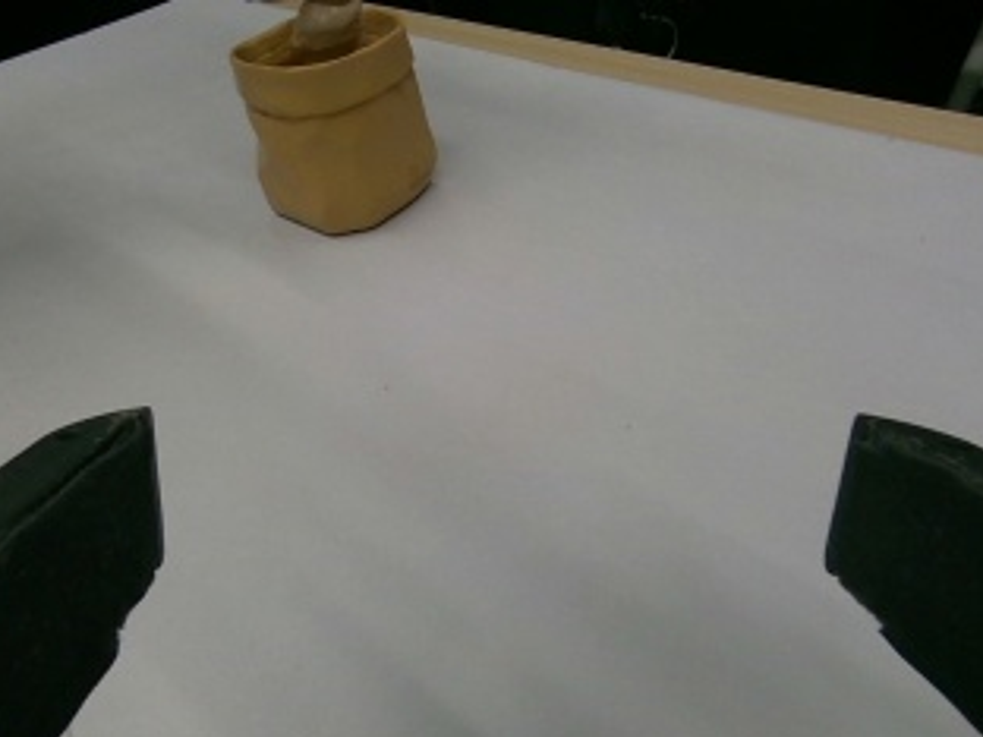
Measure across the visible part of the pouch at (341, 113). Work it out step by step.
Real size ≈ 7.5 cm
Endpoints: (255, 135), (420, 95)
Apparent size = √((420 − 255)² + (135 − 95)²) = 170 px
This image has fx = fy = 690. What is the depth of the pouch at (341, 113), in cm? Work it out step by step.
Depth = focal length × real size ÷ apparent size = 690 × 7.5 ÷ 170 = 30.4 cm
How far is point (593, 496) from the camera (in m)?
0.201
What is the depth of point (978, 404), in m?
0.207
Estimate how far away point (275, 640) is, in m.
0.181
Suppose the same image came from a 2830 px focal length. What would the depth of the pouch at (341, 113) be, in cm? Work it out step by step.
Depth = focal length × real size ÷ apparent size = 2830 × 7.5 ÷ 170 = 124.9 cm
